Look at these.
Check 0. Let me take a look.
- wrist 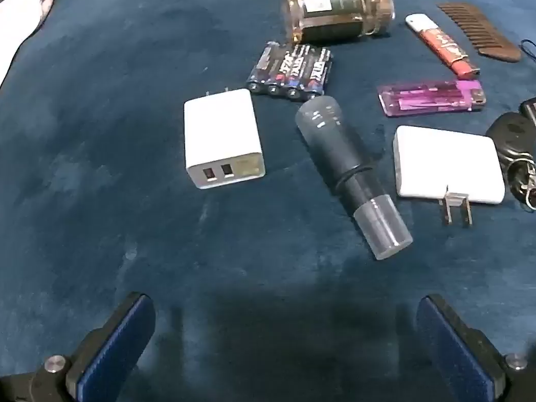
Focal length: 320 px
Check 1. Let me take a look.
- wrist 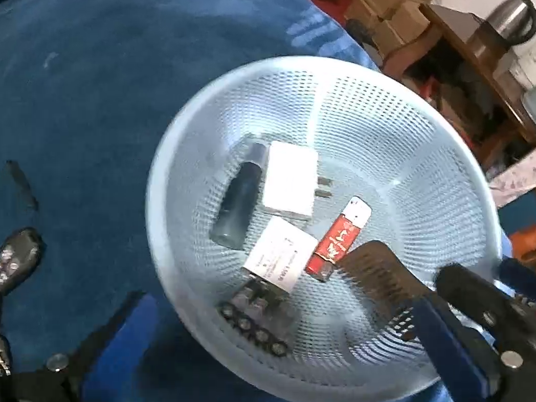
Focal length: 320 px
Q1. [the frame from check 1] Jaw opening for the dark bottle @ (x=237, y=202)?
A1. 2.4 centimeters

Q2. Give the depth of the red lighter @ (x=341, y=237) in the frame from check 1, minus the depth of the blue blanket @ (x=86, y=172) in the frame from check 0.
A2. 7.6 centimeters

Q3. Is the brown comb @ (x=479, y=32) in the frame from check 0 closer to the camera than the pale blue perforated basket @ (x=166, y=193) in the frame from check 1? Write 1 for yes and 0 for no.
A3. 0

